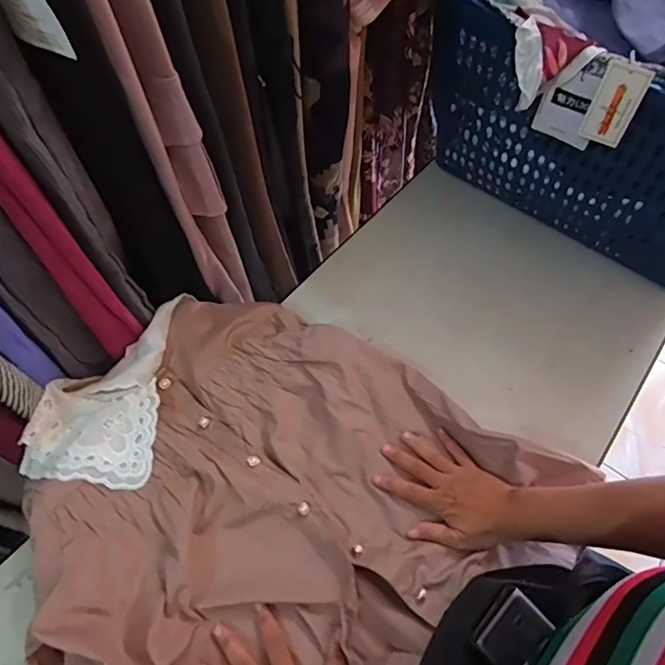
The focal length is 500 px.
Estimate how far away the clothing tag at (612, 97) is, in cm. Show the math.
Opposite edges: (634, 61), (599, 143)
True size ≈ 9.4 cm
Size in the image = √((634 − 599)² + (143 − 61)²) = 89 px
Distance = focal length × true size / size in the image = 500 × 9.4 / 89 = 52.8 cm
